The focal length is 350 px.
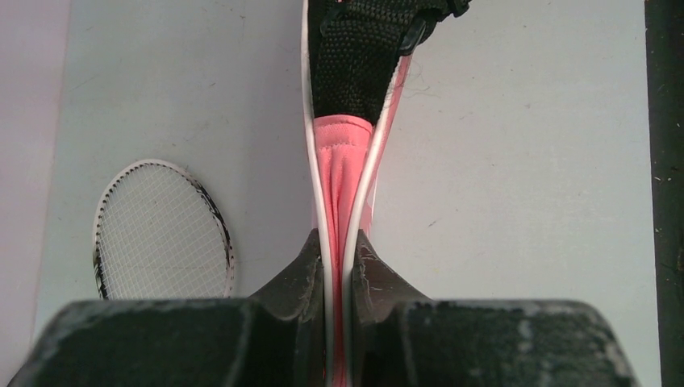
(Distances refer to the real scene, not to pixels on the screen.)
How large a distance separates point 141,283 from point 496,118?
17.26 inches

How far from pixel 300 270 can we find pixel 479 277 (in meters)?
0.252

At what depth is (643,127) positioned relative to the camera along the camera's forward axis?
27.8 cm

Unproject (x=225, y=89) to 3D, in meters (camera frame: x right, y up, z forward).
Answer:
(-0.141, 0.126, 0.413)

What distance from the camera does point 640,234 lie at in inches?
10.72

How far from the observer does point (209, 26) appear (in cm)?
42.9

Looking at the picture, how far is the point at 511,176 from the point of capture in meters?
0.305

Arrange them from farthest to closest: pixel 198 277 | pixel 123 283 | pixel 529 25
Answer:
pixel 123 283 > pixel 198 277 > pixel 529 25

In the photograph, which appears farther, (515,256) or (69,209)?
(69,209)

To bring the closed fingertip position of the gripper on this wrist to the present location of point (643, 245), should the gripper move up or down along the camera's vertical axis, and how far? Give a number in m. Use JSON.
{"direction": "down", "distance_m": 0.022}

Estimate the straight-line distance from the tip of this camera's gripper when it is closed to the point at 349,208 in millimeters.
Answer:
52

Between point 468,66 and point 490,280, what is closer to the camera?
point 490,280

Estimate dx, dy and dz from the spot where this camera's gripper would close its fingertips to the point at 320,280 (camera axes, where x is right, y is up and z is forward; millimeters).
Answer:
(-5, -5, -57)

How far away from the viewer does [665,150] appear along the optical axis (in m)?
0.274

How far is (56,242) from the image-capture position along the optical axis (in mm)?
479

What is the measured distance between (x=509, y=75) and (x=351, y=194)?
0.283m

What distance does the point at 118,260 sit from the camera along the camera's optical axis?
0.437 metres

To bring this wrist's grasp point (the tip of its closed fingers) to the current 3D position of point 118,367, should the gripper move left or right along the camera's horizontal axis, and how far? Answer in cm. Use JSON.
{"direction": "left", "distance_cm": 1.8}

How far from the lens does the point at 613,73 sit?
289 millimetres

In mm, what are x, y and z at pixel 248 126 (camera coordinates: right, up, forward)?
(-109, 78, 397)

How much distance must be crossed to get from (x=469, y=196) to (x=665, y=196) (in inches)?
5.78

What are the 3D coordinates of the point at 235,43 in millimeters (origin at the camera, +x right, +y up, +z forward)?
(-130, 181, 414)

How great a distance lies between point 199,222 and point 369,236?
0.202m

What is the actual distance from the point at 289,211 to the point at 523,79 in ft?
0.845

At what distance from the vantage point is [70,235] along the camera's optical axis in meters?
0.472

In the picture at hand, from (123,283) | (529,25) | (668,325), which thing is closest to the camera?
(668,325)

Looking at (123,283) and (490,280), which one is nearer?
(490,280)
